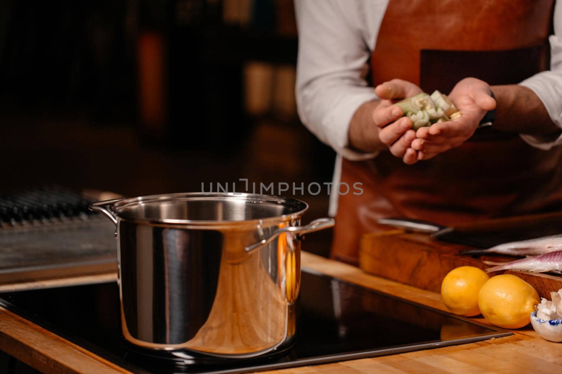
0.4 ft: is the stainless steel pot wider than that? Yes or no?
Yes.
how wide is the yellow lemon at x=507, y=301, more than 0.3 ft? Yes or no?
No.
